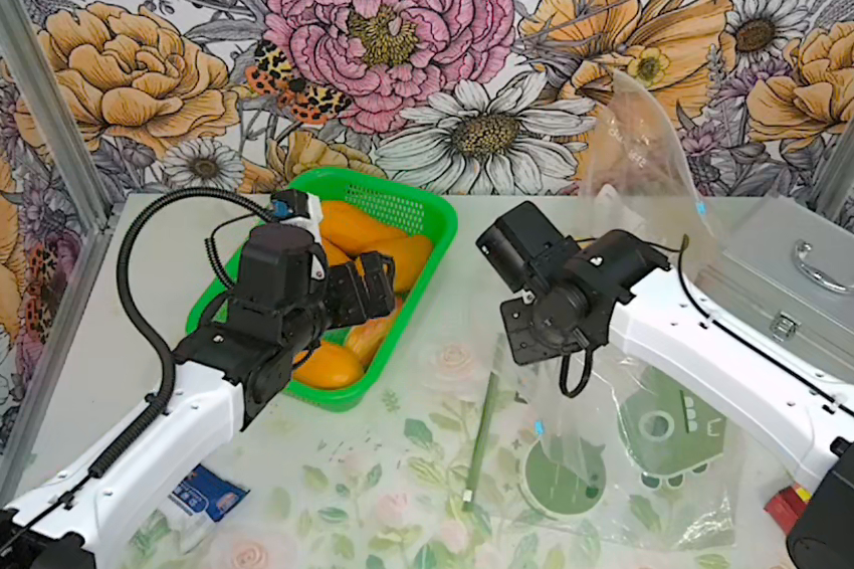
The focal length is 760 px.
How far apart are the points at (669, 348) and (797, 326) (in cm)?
46.7
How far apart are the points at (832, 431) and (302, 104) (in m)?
0.86
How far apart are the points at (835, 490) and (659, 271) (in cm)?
19.3
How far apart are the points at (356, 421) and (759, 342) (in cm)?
58.1
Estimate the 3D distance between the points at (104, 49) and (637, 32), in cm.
73.3
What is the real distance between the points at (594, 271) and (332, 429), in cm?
51.3
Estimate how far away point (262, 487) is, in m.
0.93
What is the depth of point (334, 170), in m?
1.21
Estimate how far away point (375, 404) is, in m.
1.01
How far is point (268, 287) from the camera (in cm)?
63.6
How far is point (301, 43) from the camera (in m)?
1.05
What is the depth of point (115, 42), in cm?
105.0
